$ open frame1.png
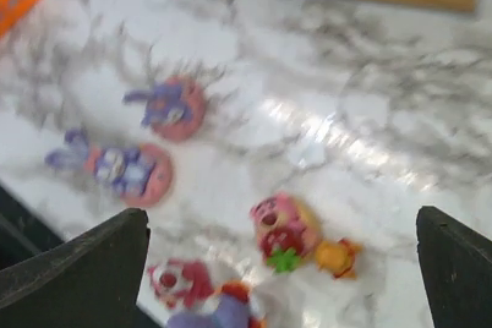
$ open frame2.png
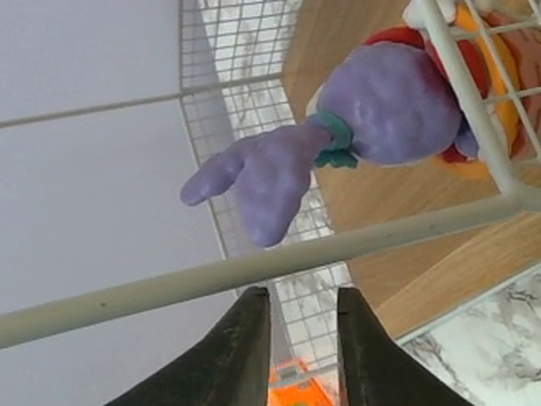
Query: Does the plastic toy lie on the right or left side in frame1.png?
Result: left
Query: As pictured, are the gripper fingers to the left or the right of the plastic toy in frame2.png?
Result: left
